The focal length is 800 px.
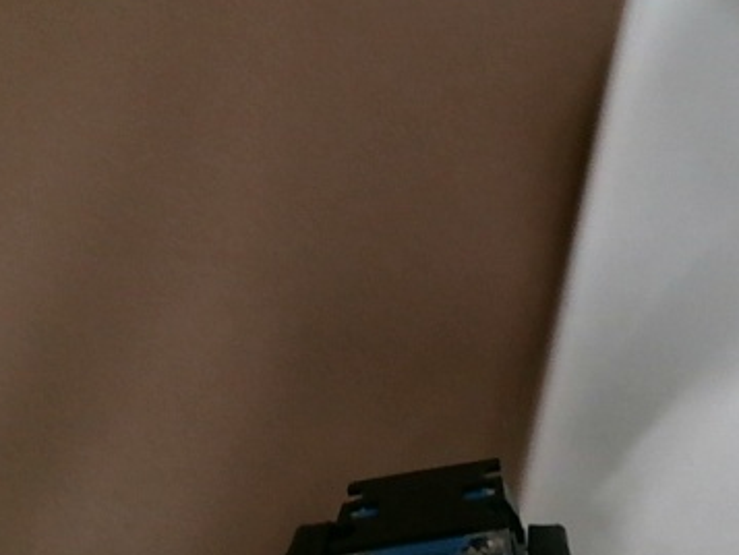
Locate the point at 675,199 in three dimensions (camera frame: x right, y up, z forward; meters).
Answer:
(0.071, 0.018, 0.179)

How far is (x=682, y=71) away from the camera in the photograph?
171mm

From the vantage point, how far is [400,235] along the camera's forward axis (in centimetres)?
27.1

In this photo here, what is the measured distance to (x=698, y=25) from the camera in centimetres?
16.8

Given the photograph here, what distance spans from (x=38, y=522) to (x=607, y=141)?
0.261 meters

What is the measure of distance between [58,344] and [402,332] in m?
0.124

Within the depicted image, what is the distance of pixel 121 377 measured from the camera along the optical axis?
30.3 cm

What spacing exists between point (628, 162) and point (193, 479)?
20.5 cm

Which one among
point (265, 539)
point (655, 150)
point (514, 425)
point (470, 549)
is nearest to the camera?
point (470, 549)

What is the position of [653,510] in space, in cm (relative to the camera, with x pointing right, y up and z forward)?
(7.3, -6.1, 20.0)

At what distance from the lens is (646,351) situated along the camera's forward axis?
0.622 ft

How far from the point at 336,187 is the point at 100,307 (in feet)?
0.315

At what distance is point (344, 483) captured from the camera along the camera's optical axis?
0.296m

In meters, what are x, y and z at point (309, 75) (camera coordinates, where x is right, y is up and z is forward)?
(-0.019, 0.065, 0.263)

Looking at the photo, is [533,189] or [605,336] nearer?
[605,336]

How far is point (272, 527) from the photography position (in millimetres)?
305

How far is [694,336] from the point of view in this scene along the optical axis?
7.34 inches

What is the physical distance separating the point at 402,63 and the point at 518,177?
0.052m

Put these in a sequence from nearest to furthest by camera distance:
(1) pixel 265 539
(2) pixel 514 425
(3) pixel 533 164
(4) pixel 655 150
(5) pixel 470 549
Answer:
1. (5) pixel 470 549
2. (4) pixel 655 150
3. (3) pixel 533 164
4. (2) pixel 514 425
5. (1) pixel 265 539

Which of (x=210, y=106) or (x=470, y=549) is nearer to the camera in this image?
(x=470, y=549)

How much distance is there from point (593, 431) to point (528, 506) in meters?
0.027

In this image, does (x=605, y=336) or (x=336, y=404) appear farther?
(x=336, y=404)

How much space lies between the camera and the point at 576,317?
0.191 meters
